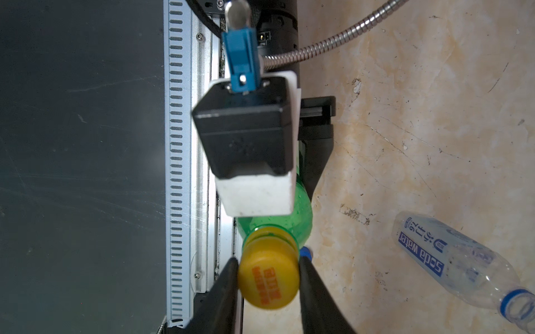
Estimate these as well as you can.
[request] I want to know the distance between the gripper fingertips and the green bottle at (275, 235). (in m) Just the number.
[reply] 0.020
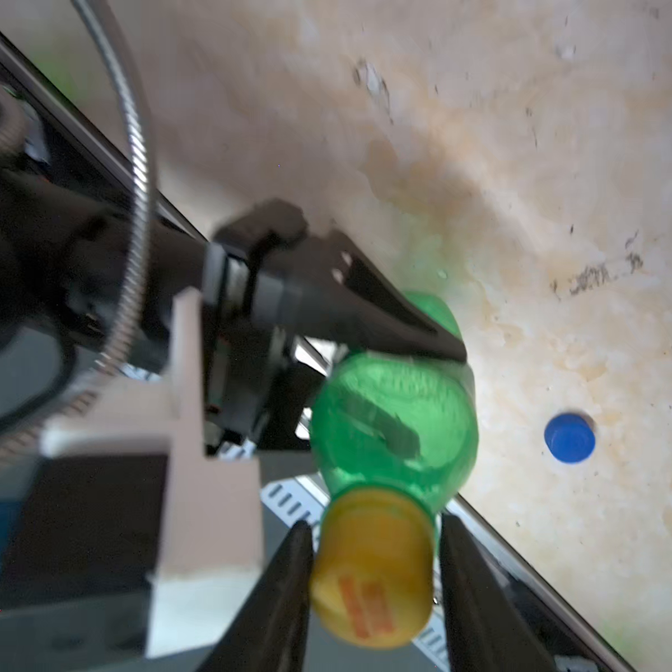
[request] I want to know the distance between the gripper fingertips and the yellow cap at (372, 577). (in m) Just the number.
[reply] 0.015
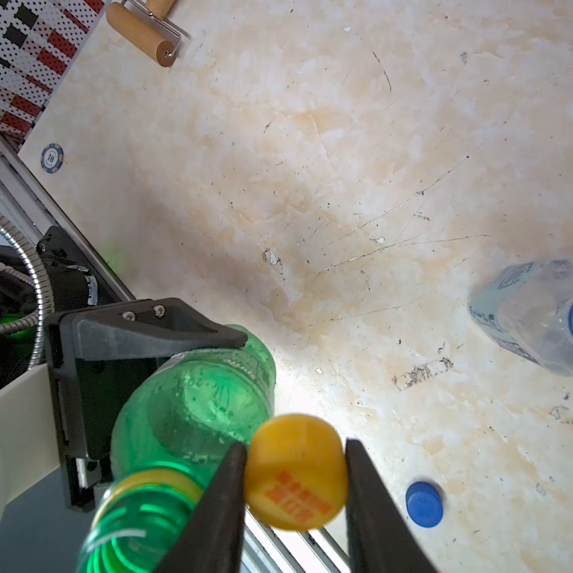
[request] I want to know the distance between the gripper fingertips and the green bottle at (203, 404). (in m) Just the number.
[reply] 0.046
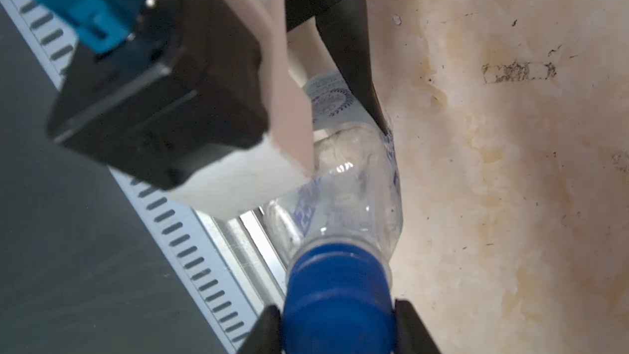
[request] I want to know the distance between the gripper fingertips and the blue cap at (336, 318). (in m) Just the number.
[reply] 0.014
